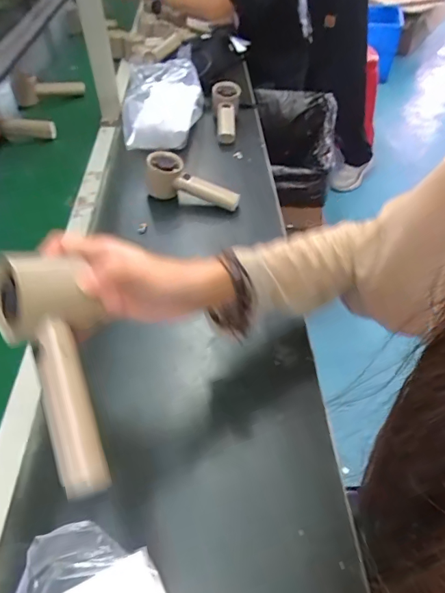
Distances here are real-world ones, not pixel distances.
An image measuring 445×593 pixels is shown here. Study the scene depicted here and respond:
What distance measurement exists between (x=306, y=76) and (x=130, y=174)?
1025mm

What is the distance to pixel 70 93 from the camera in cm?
96.8

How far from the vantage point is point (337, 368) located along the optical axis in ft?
1.50

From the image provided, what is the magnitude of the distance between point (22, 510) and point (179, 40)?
3.768 feet

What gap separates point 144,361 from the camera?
0.47 metres

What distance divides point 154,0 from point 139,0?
0.08 metres

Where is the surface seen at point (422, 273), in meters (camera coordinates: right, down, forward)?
(0.156, -0.018, 0.336)

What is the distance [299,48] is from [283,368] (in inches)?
50.69

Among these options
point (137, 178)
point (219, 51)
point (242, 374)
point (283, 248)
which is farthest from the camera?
point (219, 51)

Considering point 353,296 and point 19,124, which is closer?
point 353,296

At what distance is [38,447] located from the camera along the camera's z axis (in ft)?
1.30

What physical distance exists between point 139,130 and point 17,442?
2.012 feet

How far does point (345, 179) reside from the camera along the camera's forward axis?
2.00m

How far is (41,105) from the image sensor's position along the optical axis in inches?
37.80

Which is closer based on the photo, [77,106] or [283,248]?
[283,248]

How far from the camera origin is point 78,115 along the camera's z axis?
104.6cm

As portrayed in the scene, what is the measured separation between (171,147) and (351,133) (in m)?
1.29

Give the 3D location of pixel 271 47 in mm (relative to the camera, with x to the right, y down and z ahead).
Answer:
(148, -750, 1298)

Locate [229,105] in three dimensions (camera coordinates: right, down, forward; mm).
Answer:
(13, -394, 891)

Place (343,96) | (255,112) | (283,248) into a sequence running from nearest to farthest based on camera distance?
(283,248) < (255,112) < (343,96)

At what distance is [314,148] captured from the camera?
1142mm

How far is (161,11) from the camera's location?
1.41 meters

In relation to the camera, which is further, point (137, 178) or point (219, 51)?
point (219, 51)
